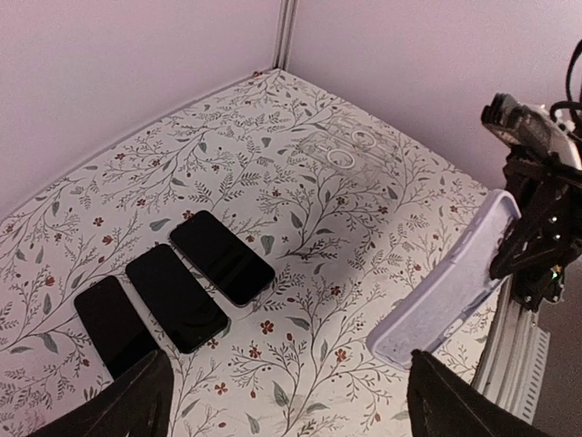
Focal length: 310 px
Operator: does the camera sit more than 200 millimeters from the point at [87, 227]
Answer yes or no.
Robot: Yes.
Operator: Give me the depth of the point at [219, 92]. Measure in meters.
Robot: About 0.681 meters.
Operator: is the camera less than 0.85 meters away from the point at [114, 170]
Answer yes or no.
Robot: Yes.
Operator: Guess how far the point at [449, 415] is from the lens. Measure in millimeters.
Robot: About 63 millimeters.
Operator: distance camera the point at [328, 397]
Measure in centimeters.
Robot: About 31.2 centimeters.
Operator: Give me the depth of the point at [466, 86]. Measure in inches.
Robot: About 21.9 inches.
